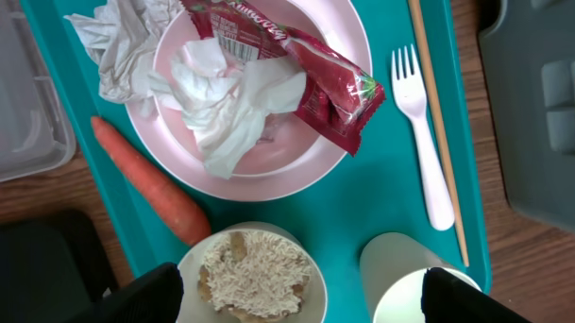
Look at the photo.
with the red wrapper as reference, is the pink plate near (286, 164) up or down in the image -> Down.
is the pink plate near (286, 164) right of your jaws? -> Nope.
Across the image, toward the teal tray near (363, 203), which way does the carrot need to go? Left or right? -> Right.
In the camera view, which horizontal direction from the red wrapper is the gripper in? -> Left.
